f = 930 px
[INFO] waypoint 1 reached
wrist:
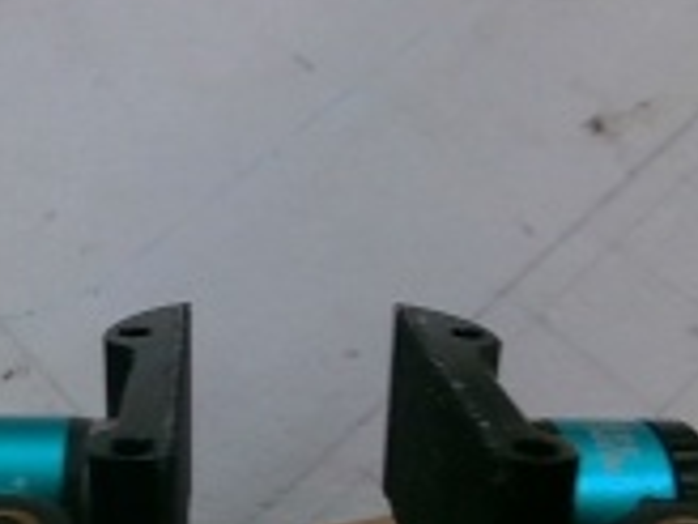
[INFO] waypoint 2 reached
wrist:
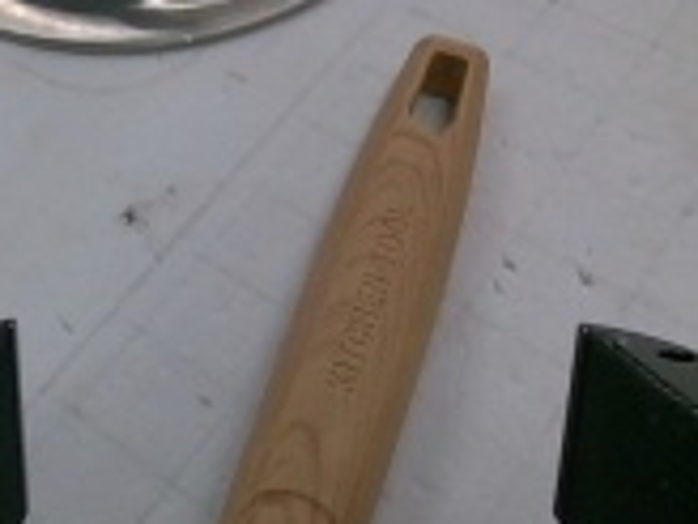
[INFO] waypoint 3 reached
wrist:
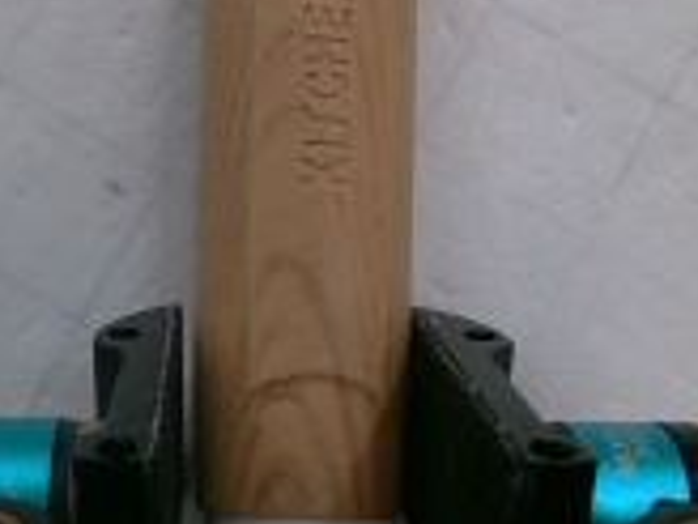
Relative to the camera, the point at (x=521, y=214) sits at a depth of 11.7 centimetres.
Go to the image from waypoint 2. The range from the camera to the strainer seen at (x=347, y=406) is 14.7 centimetres.
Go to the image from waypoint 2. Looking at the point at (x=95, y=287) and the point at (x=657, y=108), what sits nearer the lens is the point at (x=95, y=287).
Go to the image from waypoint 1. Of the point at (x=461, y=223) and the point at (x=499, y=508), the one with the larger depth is the point at (x=461, y=223).
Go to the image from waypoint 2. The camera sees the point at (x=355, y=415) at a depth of 14.7 centimetres.
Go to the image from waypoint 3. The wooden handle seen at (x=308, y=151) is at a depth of 8.4 centimetres.
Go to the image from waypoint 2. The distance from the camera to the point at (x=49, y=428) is 16.1 centimetres.
